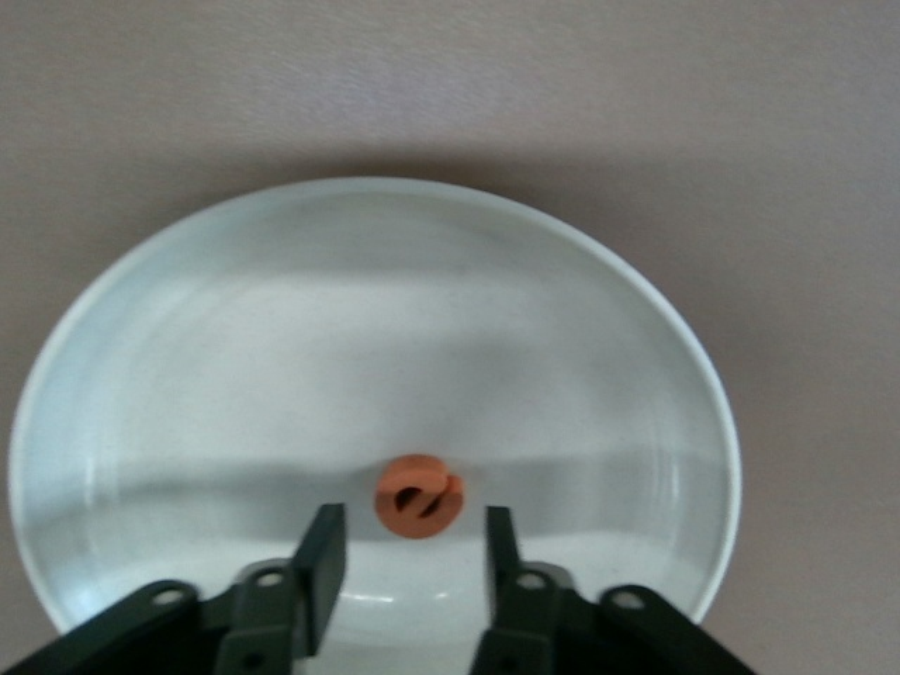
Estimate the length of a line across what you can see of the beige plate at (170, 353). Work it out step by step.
Real size ≈ 18.1 cm
Edges: (13, 426), (734, 426)
Size in pixels = 734 - 13 = 721 px
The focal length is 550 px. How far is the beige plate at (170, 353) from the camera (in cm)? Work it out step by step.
Depth = focal length · real size / size in pixels = 550 · 18.1 / 721 = 13.8 cm
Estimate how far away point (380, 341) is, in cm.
15.2
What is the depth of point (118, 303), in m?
0.128
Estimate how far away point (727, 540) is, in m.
0.154
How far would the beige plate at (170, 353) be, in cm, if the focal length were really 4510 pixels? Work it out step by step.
Depth = focal length · real size / size in pixels = 4510 · 18.1 / 721 = 113.2 cm
